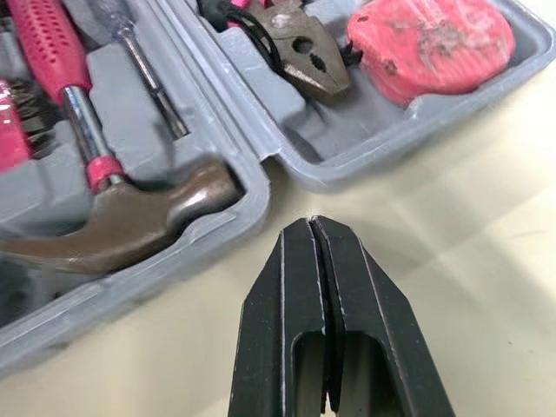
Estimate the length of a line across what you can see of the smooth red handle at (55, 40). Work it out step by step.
Physical size ≈ 2.2 cm
Edges: (26, 55), (75, 32)
Size in pixels = sqrt((75 - 26)^2 + (55 - 32)^2) = 54 px
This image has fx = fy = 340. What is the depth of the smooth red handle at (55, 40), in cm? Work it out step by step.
Distance = focal length * physical size / size in pixels = 340 * 2.2 / 54 = 13.9 cm
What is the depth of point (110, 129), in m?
0.123
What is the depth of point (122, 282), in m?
0.099
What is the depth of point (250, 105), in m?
0.122
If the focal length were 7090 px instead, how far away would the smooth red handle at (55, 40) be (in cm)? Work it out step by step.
Distance = focal length * physical size / size in pixels = 7090 * 2.2 / 54 = 288.9 cm
